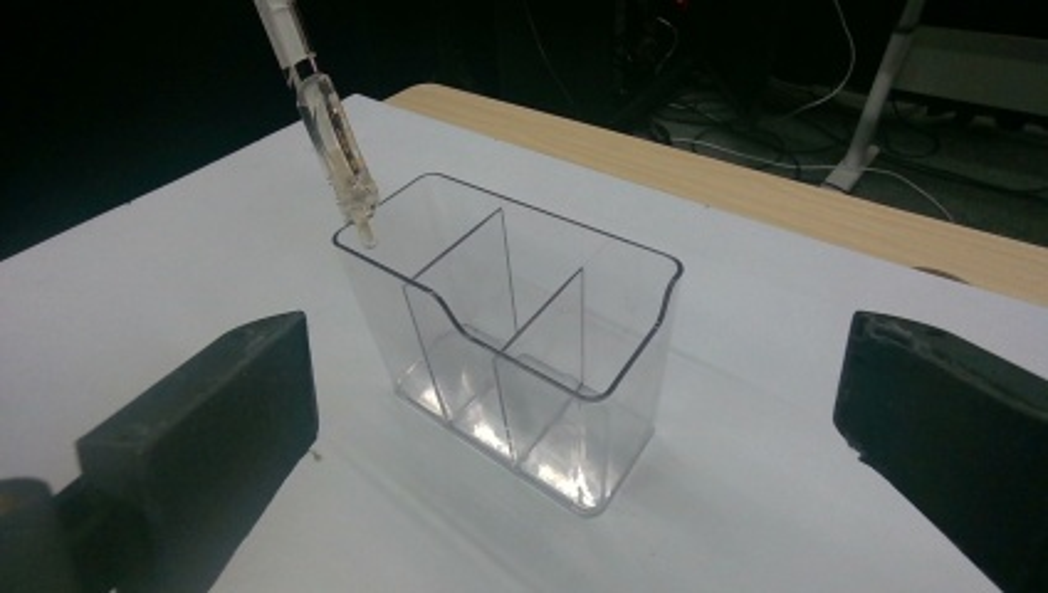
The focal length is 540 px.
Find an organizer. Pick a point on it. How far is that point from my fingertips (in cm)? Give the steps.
Where the fingertips would meet: pixel (565, 327), depth ≈ 11.2 cm
Organizer: pixel (515, 302), depth ≈ 26.3 cm
Ahead = object depth - fingertip depth = 26.3 - 11.2 = 15.1 cm
Right of the fingertips ≈ -1.3 cm
Down from the fingertips ≈ -0.3 cm
Distance = √(ahead² + right² + down²) = √(15.1² + (-1.3)² + (-0.3)²) = 15.2 cm
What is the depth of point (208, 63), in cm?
91.3
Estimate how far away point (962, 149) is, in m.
1.531
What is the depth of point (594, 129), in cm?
52.3
